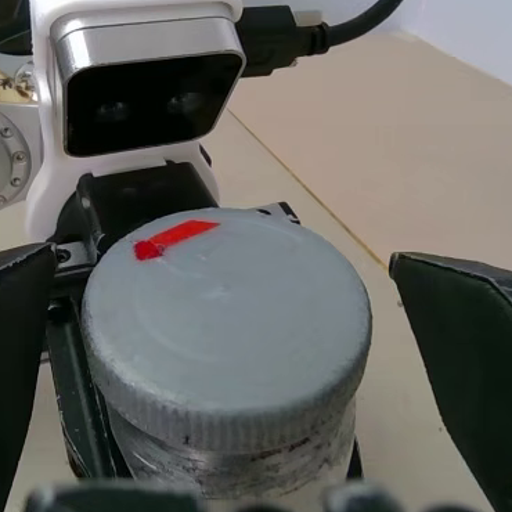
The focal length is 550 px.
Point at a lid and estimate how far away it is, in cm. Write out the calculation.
Position in the image: (227, 323)
Edges: (83, 330), (370, 330)
Size in pixels = 370 - 83 = 287 px
True size ≈ 4.6 cm
Distance from the camera = focal length · true size / size in pixels = 550 · 4.6 / 287 = 8.8 cm
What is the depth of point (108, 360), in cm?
8.2
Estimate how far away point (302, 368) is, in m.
0.081
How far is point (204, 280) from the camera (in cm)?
9.6
